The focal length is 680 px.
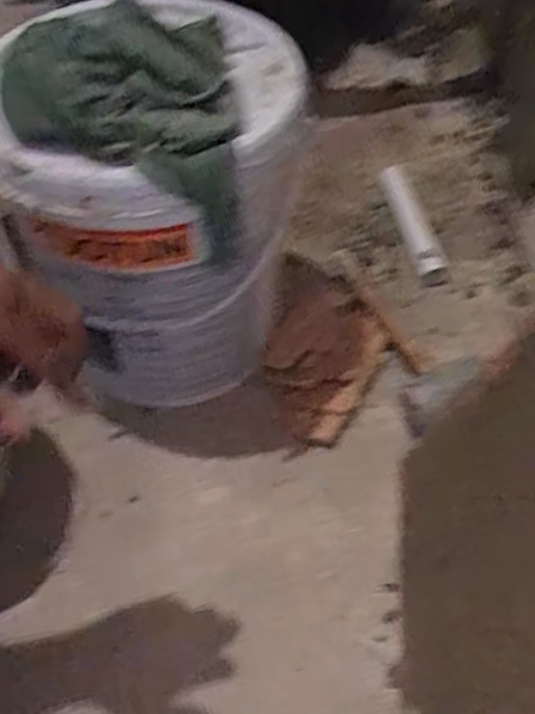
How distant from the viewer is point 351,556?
2.240ft

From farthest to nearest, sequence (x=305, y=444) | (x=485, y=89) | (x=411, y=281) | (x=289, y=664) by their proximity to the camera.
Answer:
(x=485, y=89) → (x=411, y=281) → (x=305, y=444) → (x=289, y=664)

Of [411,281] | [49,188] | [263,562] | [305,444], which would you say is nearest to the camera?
[49,188]

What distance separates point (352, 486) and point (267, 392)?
6.05 inches

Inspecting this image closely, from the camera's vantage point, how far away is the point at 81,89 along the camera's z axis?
2.113 ft

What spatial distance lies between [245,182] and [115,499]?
1.207 feet

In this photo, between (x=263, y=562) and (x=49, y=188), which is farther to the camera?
(x=263, y=562)

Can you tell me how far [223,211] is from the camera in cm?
59.3

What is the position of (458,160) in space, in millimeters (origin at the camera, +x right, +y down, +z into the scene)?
(319, -327, 1152)

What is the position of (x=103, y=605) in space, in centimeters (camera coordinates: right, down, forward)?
(-16.3, 24.8, 67.2)

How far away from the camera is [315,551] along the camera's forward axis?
69.1cm

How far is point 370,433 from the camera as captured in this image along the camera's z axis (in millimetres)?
779

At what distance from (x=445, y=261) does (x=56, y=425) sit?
21.60 inches

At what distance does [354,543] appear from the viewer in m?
0.692

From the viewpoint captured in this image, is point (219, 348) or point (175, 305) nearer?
point (175, 305)

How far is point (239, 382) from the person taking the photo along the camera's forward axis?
0.812m

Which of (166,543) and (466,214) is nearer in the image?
(166,543)

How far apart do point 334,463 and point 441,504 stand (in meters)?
0.148

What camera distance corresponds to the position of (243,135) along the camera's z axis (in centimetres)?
56.6

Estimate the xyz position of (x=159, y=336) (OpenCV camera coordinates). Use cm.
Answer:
(-11.3, -2.1, 71.4)

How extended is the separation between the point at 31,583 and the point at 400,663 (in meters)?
0.374

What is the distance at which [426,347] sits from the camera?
88.8 cm

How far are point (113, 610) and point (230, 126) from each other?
470 millimetres
